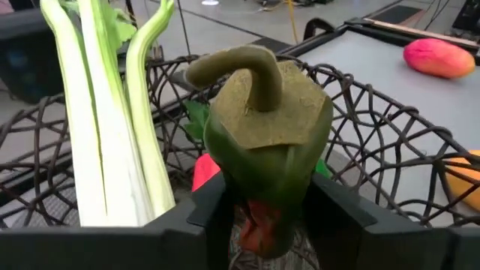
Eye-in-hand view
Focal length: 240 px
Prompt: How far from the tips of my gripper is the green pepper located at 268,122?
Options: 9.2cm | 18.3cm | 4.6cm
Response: 4.6cm

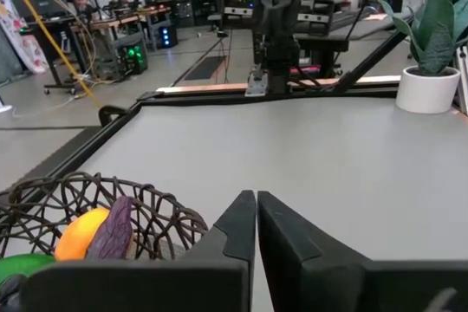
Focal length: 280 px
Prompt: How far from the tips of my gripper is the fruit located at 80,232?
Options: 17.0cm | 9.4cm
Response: 17.0cm

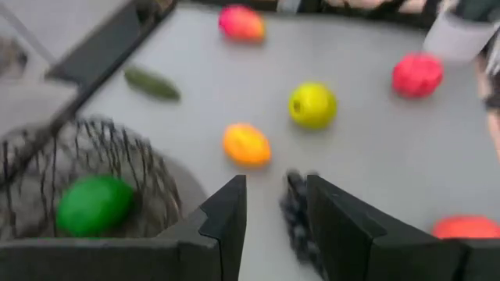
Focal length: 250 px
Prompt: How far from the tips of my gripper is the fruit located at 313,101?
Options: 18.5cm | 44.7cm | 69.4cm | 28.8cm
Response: 28.8cm

